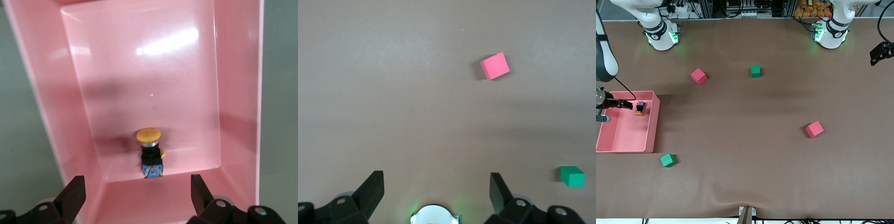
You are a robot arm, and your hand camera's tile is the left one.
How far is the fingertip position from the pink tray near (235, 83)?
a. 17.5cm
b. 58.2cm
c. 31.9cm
a. 17.5cm
